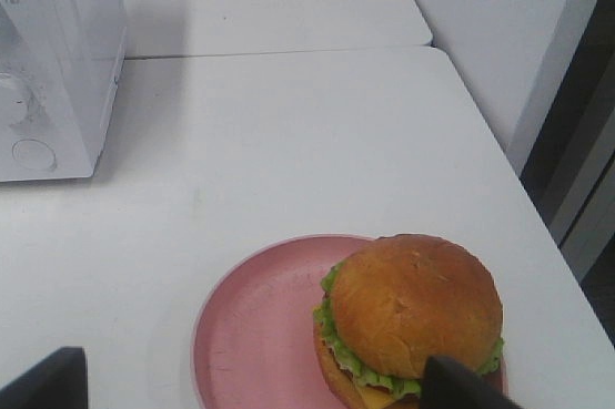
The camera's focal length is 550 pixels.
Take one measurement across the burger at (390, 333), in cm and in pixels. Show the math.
Physical size ≈ 12.3 cm
Edges: (325, 379), (486, 268)
Apparent size = √((486 − 325)² + (379 − 268)²) = 196 px
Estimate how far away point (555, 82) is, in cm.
50.1
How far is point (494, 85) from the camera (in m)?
0.584
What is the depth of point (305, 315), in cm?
42.2
